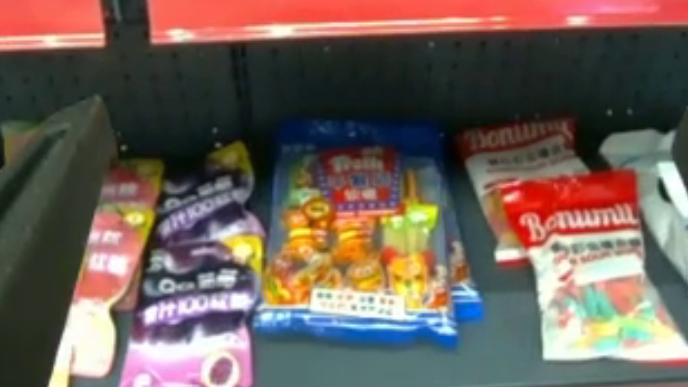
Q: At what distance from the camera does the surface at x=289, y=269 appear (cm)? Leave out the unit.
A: 58
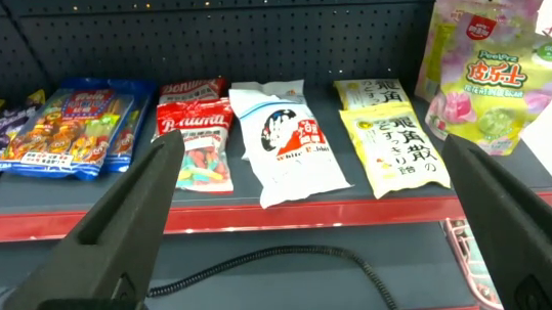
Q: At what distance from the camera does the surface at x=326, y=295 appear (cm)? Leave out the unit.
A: 73
